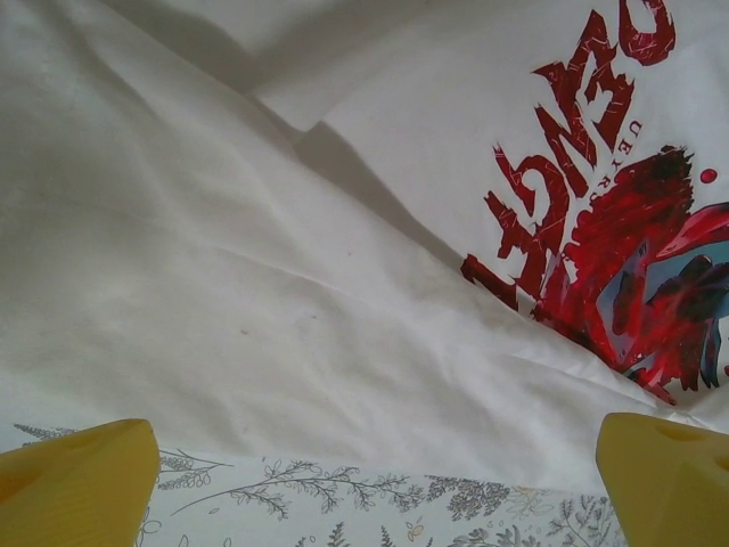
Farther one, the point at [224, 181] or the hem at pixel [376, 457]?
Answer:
The hem at pixel [376, 457].
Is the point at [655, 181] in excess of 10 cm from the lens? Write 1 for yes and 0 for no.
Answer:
1
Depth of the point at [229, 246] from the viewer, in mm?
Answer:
151 mm.
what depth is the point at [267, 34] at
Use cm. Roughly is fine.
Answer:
13 cm.
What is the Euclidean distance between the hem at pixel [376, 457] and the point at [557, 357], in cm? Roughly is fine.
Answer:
11 cm.
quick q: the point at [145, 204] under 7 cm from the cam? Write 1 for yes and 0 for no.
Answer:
0
